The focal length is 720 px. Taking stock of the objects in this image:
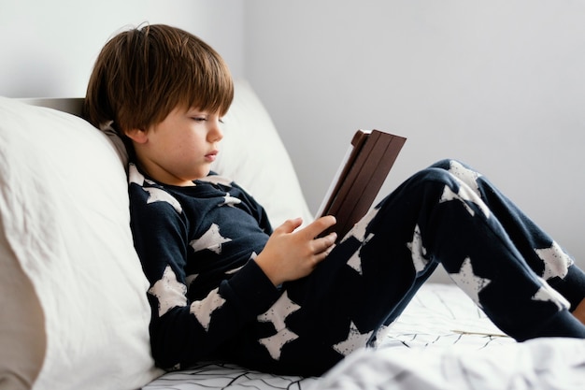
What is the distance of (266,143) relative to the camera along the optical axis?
177 cm

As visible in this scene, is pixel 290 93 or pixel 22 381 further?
pixel 290 93

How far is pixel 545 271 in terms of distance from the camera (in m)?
1.12

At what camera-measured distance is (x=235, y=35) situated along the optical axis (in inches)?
89.5

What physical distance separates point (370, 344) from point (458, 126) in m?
1.14

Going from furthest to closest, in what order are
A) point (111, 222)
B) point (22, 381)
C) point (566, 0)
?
point (566, 0) → point (111, 222) → point (22, 381)

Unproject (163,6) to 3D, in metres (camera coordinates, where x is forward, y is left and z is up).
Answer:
(1.82, 0.33, 0.48)

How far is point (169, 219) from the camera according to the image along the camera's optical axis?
1.17m

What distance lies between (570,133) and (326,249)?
3.91 feet

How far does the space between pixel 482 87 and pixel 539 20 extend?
0.24 m

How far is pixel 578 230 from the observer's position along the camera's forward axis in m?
2.08

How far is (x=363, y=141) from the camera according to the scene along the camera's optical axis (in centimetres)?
114

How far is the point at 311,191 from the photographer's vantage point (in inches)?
91.0

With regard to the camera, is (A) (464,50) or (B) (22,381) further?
(A) (464,50)

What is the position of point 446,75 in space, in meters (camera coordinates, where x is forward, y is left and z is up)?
(2.14, -0.46, 0.36)

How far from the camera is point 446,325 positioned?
57.4 inches

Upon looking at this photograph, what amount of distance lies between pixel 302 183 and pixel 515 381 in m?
1.66

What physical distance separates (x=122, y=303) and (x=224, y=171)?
62 centimetres

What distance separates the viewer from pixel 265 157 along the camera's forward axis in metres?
1.72

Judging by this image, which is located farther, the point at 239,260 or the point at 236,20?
the point at 236,20

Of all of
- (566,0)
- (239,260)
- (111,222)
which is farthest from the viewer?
(566,0)

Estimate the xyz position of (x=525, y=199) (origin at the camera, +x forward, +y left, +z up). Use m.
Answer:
(2.12, -0.69, -0.01)

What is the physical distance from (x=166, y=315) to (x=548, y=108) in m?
1.41
